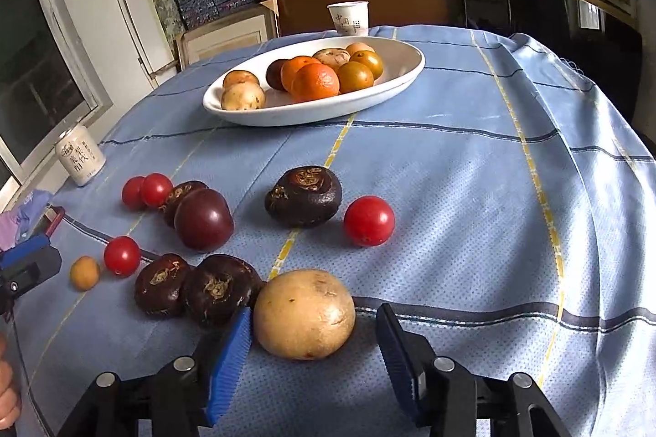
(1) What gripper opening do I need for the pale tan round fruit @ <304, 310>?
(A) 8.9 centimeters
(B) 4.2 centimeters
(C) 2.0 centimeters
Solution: (B)
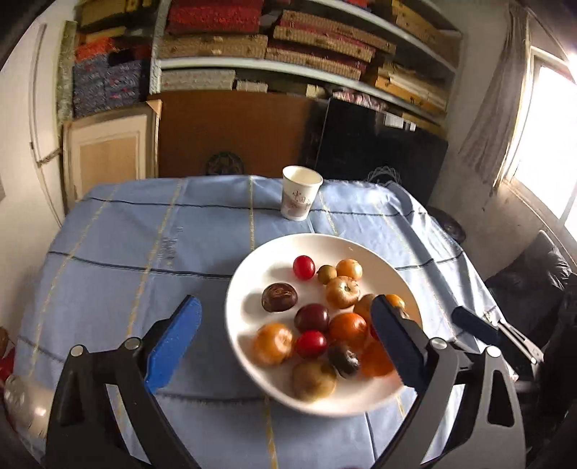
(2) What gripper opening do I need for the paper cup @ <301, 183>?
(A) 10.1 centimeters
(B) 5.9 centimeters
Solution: (B)
